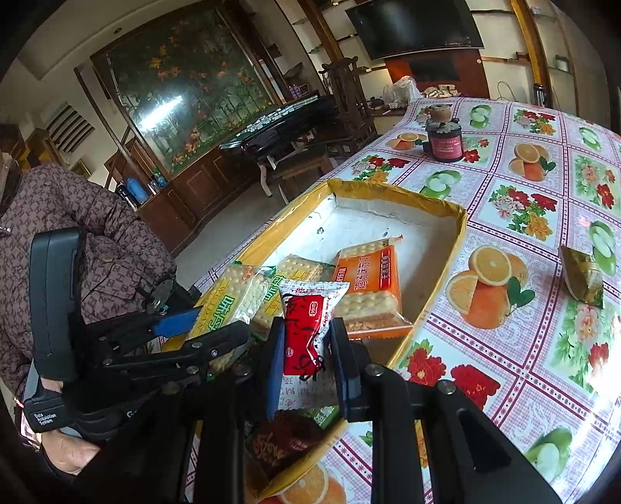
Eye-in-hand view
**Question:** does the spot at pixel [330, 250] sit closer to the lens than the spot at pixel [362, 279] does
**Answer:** no

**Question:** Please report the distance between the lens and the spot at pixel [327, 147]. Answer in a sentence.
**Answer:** It's 60.4 in away.

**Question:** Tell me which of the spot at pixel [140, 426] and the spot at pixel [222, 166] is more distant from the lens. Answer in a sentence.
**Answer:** That's the spot at pixel [222, 166].

